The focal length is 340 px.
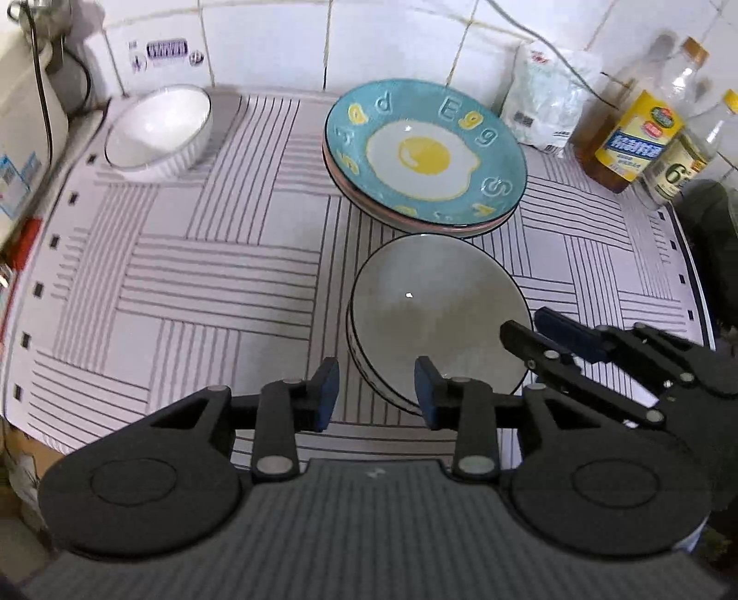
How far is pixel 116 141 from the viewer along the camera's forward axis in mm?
244

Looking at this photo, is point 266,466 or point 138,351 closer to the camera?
point 266,466

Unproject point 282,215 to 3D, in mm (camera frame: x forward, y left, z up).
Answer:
(285, 76, 71)

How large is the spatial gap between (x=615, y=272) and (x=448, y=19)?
0.331 metres

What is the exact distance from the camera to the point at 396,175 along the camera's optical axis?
304 mm

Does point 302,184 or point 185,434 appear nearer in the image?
point 185,434

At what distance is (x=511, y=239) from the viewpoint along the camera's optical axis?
1.011ft

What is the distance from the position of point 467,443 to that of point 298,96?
39.4cm

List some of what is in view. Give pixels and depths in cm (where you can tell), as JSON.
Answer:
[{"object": "stacked egg plate", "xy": [423, 153], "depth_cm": 32.2}, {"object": "desk", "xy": [207, 277], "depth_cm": 25.6}, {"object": "grey bowl", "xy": [437, 318]}, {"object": "white bowl", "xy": [159, 132], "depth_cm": 28.3}]

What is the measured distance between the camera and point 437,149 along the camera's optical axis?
328 mm

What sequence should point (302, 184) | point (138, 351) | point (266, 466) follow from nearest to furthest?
point (266, 466)
point (138, 351)
point (302, 184)

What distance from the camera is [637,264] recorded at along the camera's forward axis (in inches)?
13.16

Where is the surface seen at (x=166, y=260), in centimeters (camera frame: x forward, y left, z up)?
(25.5, 17.5, 3.2)

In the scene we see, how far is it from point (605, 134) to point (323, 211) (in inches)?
15.25

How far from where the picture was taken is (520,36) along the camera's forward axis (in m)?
0.259

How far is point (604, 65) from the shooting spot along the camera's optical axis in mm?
248

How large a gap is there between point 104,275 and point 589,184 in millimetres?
557

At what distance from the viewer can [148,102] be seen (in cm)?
26.1
